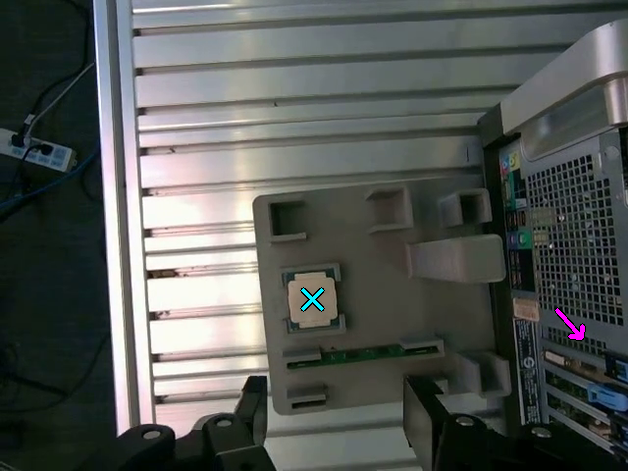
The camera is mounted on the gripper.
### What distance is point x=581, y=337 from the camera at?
The depth is 10.7 inches.

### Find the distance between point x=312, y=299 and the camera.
Estimated at 13.8 inches.

